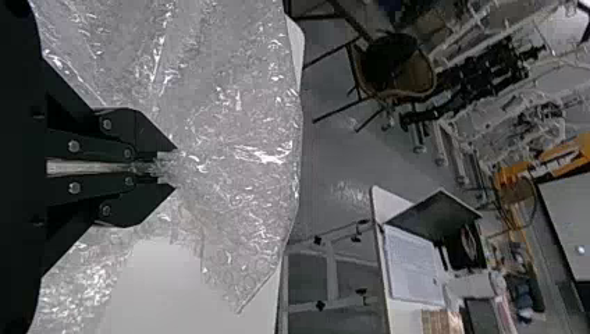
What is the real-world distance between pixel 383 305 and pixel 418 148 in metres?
2.72

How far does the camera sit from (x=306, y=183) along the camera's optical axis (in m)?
2.03

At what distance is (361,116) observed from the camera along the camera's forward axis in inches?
111.75

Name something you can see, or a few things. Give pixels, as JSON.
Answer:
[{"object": "gathered bubble wrap", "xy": [237, 152]}]

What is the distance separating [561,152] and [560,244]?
4531 mm

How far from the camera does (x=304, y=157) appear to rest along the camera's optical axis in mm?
2099

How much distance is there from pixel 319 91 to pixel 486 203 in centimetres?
339.6

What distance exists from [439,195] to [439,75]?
2320mm

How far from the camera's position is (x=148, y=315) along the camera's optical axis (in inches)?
15.56

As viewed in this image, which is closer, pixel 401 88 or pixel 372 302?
pixel 372 302

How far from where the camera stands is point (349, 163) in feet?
8.04

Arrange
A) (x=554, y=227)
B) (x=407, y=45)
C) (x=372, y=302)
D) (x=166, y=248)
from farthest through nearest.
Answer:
(x=554, y=227) > (x=407, y=45) > (x=372, y=302) > (x=166, y=248)

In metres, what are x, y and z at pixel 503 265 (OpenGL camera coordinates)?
(2.755, -1.351, -4.060)

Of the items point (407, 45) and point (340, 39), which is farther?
point (340, 39)

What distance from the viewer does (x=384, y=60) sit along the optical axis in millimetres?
2047

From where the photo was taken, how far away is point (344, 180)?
2328 mm

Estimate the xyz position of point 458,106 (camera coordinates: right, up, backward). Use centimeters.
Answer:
(161.1, 60.1, -305.0)

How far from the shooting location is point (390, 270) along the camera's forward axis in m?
0.99
